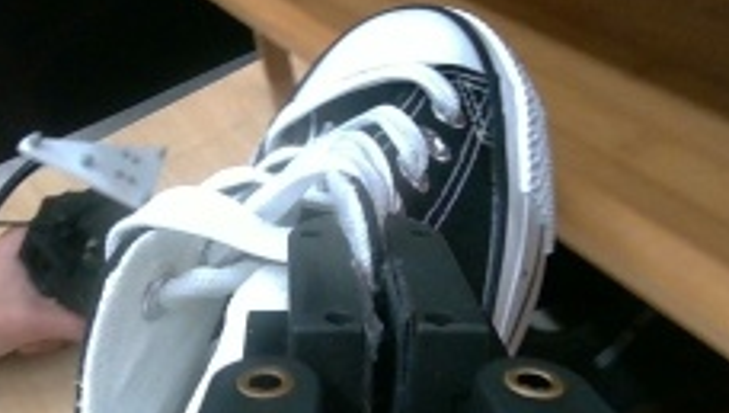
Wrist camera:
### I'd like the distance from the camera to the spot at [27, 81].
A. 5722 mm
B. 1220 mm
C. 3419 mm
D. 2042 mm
B

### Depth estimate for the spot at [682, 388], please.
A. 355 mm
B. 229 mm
A

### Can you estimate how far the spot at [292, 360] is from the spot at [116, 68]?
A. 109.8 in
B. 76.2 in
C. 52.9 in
C

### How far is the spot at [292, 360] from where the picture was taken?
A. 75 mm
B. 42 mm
A

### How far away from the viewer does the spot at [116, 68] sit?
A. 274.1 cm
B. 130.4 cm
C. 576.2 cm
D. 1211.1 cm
B

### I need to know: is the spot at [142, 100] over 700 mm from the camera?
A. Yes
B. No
A

